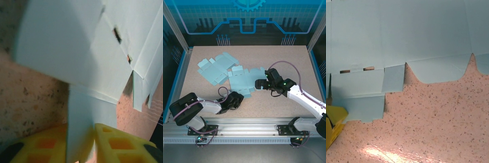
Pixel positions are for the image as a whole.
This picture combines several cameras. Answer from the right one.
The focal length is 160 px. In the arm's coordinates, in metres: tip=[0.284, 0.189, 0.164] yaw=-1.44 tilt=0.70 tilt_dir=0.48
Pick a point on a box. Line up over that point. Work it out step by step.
Box: at (399, 27)
Going straight down, the gripper lands at: (439, 108)
Gap right in the picture ~ -0.061 m
Gap up in the picture ~ 0.133 m
Picture right, in the arm's axes = (cos(yaw), sin(yaw)) = (cos(-1.44), sin(-1.44)) = (0.130, -0.991)
Picture up, in the arm's axes = (-sin(yaw), cos(yaw)) = (0.991, 0.130)
Move = gap right * picture right + gap up * picture up = -0.061 * (0.130, -0.991) + 0.133 * (0.991, 0.130) = (0.124, 0.078) m
Goal = tip + move = (0.284, 0.189) + (0.124, 0.078) = (0.408, 0.267) m
Distance to move = sqrt(0.124**2 + 0.078**2) = 0.146 m
Already lined up (within 0.02 m)? 0.146 >= 0.02, so no
